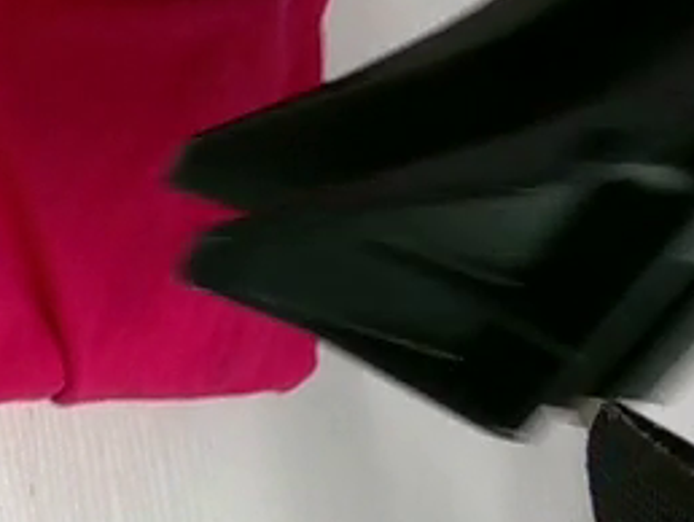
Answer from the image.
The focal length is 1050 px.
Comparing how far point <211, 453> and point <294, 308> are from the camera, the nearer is point <294, 308>.
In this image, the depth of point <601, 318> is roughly 0.213 meters.
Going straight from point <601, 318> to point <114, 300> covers 0.130 meters.
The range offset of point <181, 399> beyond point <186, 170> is 0.082 meters.
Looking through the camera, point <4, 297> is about 0.247 meters away.
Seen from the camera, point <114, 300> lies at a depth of 0.277 meters.
